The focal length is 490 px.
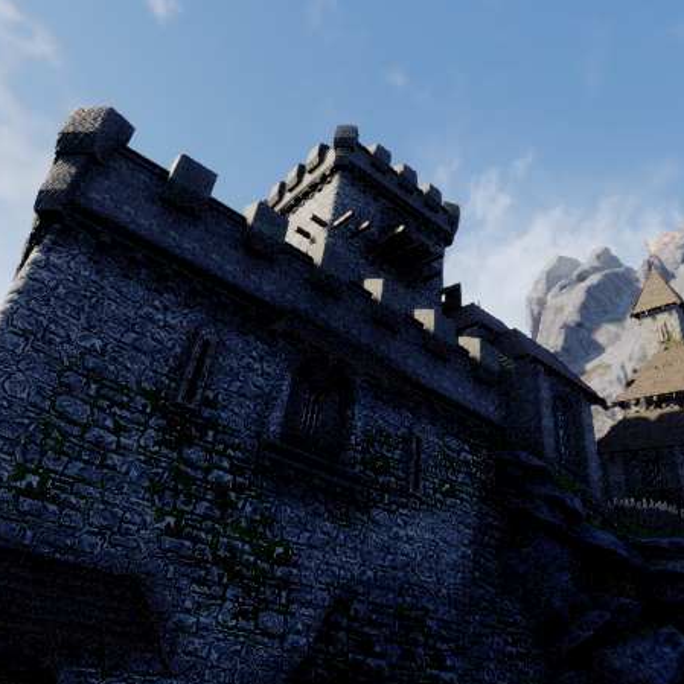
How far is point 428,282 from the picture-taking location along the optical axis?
108 ft

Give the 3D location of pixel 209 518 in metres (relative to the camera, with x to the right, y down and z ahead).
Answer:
(-3.68, 4.79, 13.50)

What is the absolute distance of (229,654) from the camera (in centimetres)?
1295

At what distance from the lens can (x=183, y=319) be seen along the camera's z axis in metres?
14.6

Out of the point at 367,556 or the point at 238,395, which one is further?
the point at 367,556

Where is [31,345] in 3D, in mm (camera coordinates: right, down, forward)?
(-7837, 61, 11665)

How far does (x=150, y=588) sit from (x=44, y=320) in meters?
7.21

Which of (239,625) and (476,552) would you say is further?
(476,552)

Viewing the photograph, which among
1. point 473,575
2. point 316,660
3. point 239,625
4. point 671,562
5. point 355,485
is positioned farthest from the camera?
point 671,562

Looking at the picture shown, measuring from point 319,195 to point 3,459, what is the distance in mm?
24860

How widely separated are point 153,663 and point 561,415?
75.1 ft

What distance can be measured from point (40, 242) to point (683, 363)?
43.8m

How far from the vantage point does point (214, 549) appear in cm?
1337

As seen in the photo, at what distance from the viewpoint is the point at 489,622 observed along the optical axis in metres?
18.8

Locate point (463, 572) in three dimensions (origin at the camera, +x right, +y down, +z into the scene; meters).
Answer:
(4.39, 8.40, 19.21)

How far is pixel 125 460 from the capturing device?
12.5 meters

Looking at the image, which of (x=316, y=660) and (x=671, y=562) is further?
(x=671, y=562)

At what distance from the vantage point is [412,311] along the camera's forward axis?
3078cm

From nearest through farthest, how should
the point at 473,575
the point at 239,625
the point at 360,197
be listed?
the point at 239,625 → the point at 473,575 → the point at 360,197

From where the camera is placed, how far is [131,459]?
41.2 ft

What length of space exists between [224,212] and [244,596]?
458 inches

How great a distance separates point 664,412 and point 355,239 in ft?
74.6

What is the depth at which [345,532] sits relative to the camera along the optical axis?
1627cm
